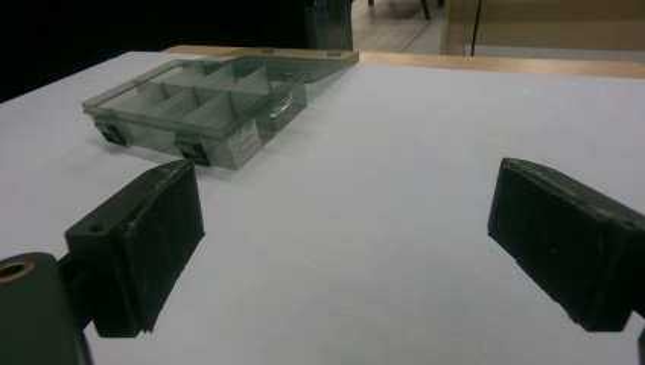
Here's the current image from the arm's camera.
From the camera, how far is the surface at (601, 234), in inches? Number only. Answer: 2.5
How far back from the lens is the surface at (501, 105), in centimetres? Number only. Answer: 30.5
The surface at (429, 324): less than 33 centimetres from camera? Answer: yes
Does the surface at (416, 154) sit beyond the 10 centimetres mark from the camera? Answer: yes
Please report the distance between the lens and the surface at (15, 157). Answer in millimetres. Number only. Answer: 355
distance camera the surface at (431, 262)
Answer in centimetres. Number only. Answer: 18.7
